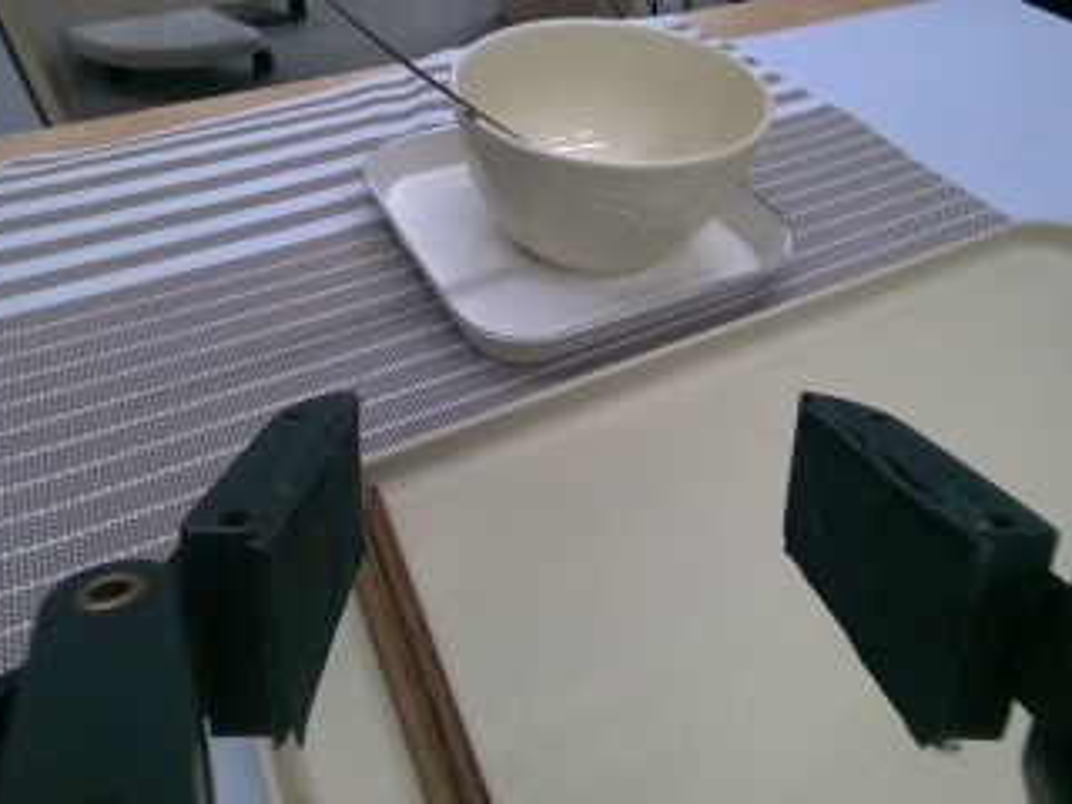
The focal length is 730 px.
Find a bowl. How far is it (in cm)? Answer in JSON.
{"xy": [634, 108], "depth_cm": 32.1}
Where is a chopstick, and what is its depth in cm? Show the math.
Position in the image: (423, 695)
Edge pixels: (379, 661), (433, 643)
Size in the image = sqrt((433 - 379)^2 + (661 - 643)^2) = 57 px
True size: about 1.4 cm
Distance from the camera = focal length * true size / size in the image = 730 * 1.4 / 57 = 17.9 cm
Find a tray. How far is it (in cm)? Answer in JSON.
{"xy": [537, 309], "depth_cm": 28.3}
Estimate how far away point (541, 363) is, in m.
0.267
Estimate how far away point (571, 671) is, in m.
0.189
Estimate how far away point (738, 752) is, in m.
0.176
